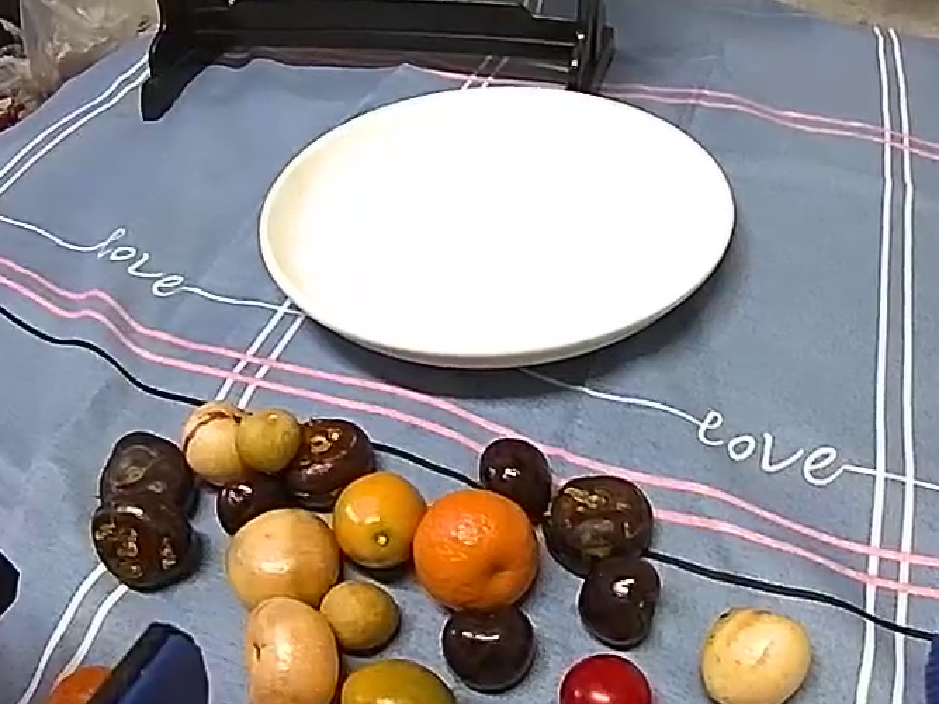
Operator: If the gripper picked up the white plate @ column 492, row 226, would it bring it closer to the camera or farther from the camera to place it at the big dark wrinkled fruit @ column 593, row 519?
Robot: closer
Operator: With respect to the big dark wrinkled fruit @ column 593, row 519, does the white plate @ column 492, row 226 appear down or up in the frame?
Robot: up
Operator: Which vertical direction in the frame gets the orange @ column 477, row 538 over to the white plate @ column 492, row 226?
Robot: up
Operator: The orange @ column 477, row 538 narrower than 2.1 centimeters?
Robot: no
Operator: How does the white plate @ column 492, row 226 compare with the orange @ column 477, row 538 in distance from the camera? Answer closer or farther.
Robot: farther
